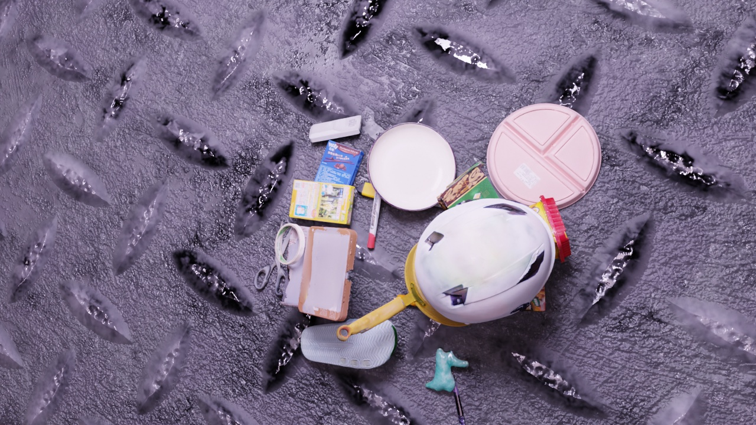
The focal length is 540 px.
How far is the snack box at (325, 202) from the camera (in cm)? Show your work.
Edge pixels: (291, 198), (352, 206)
Actual span parallel to the image plane ≈ 13.9 cm
Span in the image = √((352 - 291)² + (206 - 198)²) = 62 px
Depth = focal length × actual span / span in the image = 540 × 13.9 / 62 = 121.1 cm
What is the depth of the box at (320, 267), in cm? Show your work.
Edge pixels: (318, 226), (318, 317)
Actual span parallel to the image plane ≈ 19.0 cm
Span in the image = 317 - 226 = 91 px
Depth = focal length × actual span / span in the image = 540 × 19.0 / 91 = 112.7 cm
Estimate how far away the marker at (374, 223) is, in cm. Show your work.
Edge pixels: (378, 193), (370, 249)
Actual span parallel to the image plane ≈ 12.5 cm
Span in the image = √((378 - 370)² + (249 - 193)²) = 57 px
Depth = focal length × actual span / span in the image = 540 × 12.5 / 57 = 118.4 cm
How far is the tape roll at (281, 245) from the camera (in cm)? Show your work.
Edge pixels: (289, 223), (289, 264)
Actual span parallel to the image plane ≈ 8.7 cm
Span in the image = 264 - 223 = 41 px
Depth = focal length × actual span / span in the image = 540 × 8.7 / 41 = 114.6 cm
